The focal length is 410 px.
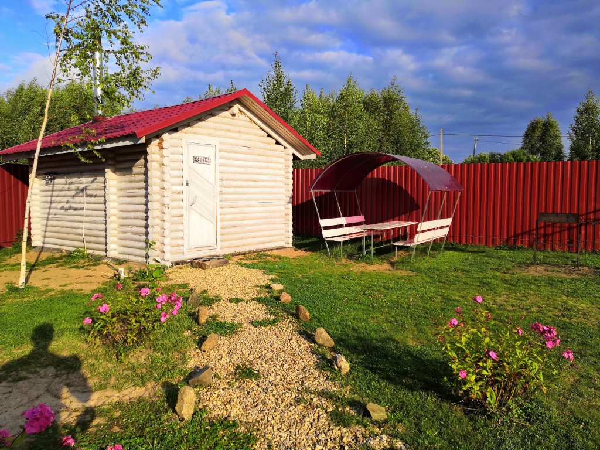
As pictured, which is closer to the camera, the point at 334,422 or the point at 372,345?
the point at 334,422

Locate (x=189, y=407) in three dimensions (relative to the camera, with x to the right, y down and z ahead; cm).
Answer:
(-91, 151, 337)

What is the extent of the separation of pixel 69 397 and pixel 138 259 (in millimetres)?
5877

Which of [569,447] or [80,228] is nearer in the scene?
[569,447]

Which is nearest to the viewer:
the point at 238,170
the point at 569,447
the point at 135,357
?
the point at 569,447

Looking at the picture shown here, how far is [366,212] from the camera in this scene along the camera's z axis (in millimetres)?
14242

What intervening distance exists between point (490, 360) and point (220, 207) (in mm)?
7903

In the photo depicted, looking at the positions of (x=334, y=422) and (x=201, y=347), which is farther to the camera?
(x=201, y=347)

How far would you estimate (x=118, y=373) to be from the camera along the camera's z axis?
418 centimetres

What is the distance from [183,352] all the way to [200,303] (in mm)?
1662

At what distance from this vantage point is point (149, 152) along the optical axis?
8664mm

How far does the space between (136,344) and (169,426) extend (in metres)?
1.58

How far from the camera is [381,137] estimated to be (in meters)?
38.6

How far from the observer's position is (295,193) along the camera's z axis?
53.5 ft

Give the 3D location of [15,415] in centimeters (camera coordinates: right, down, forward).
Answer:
(-240, 161, 343)

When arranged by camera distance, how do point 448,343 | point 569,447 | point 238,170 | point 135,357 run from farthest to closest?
point 238,170 → point 135,357 → point 448,343 → point 569,447

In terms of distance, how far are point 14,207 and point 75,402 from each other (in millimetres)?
11878

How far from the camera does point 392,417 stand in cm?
332

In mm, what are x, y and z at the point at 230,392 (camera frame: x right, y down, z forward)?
(-644, 1550, 3773)

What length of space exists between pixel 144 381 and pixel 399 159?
798cm

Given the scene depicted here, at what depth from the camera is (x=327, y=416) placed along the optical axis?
3357 mm

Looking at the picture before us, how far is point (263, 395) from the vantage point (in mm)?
3709

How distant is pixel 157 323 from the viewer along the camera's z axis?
4.87m
